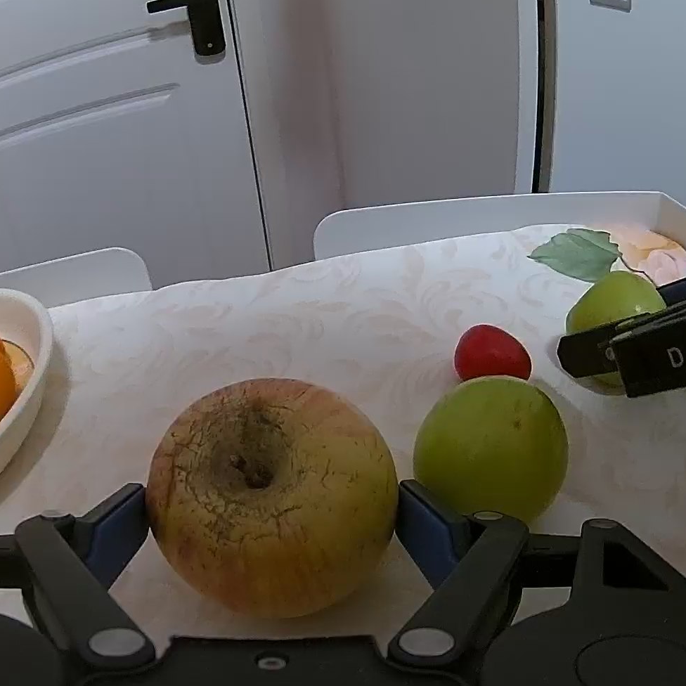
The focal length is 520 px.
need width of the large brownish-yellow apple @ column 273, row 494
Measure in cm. Approx. 6.6 cm.
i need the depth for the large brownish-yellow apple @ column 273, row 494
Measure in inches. Approx. 4.8 in.
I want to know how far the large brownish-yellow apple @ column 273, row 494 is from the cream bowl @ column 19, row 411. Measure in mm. Approx. 133 mm.
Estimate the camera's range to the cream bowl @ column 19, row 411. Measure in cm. Approx. 20.2 cm.
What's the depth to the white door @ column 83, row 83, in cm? Approx. 94.6 cm.
